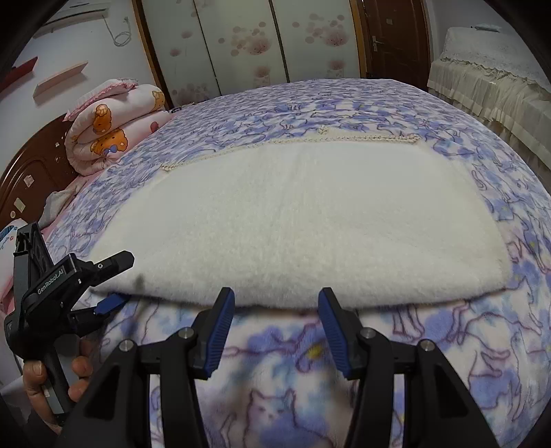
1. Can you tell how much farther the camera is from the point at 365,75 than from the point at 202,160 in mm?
1018mm
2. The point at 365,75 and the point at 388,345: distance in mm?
2153mm
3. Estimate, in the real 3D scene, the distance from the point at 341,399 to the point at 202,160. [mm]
405mm
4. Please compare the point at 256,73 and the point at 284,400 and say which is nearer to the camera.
the point at 284,400
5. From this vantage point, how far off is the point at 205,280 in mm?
179mm
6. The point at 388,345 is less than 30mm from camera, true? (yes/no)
no
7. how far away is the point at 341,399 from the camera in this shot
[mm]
109mm
